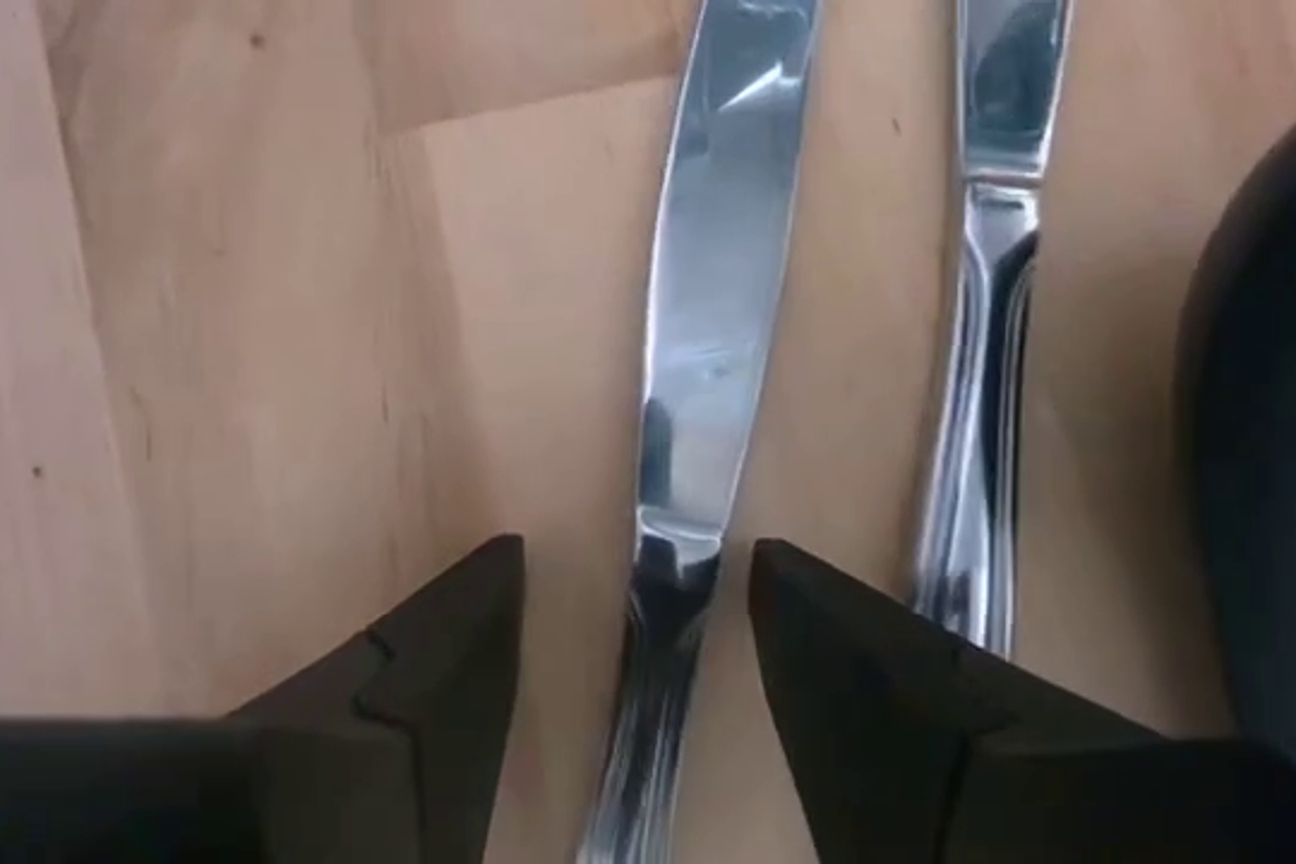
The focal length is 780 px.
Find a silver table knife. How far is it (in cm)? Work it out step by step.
Position in the image: (730, 178)
Opposite edges: (641, 424), (748, 437)
Size in the image = sqrt((748 - 641)^2 + (437 - 424)^2) = 108 px
Actual size: about 1.5 cm
Depth = focal length * actual size / size in the image = 780 * 1.5 / 108 = 10.8 cm
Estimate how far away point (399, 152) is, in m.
0.11
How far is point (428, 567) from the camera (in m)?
0.11
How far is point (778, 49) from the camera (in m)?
0.11
